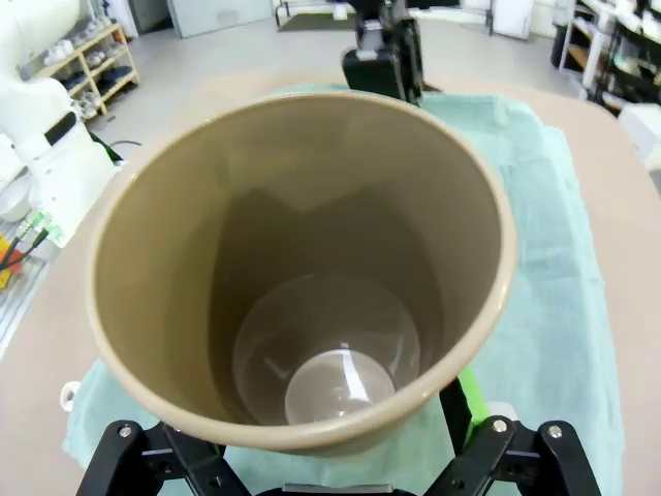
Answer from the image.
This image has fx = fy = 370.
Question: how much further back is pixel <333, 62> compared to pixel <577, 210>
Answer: 211 cm

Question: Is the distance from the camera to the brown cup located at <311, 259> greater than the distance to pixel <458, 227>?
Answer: Yes

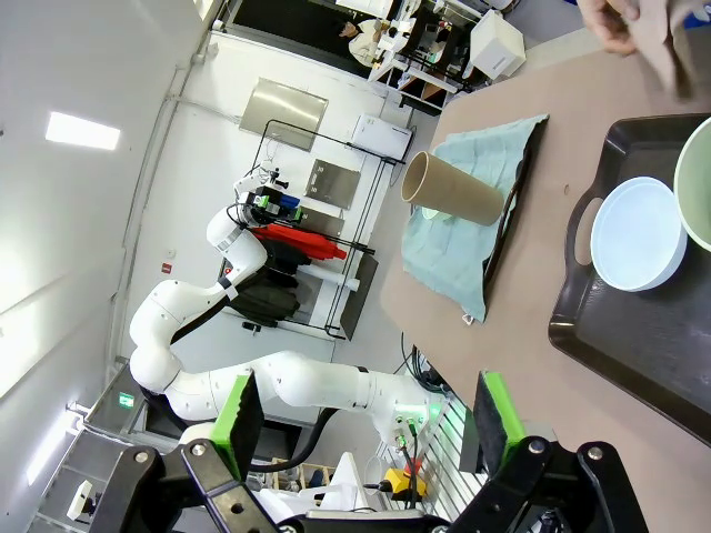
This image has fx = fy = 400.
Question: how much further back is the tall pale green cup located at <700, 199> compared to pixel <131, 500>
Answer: 11 cm

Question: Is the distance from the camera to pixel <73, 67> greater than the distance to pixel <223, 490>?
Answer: Yes

